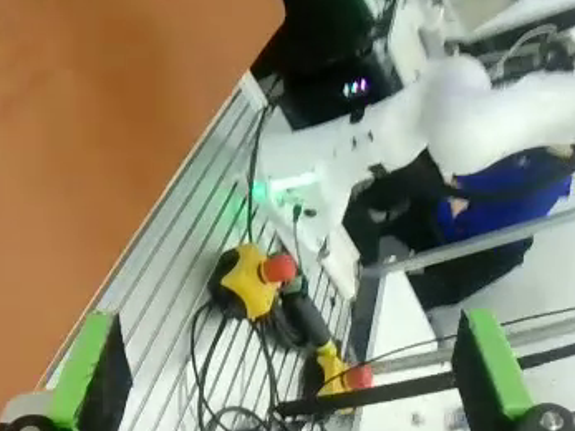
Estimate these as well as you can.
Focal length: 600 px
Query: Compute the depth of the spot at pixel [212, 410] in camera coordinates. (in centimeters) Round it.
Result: 74
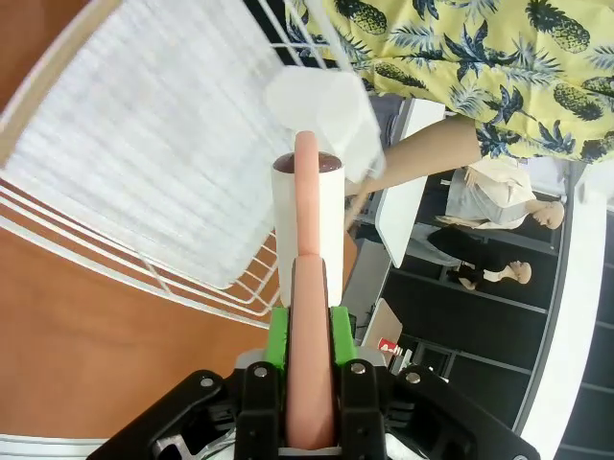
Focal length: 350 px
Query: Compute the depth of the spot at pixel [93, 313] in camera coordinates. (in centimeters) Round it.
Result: 36
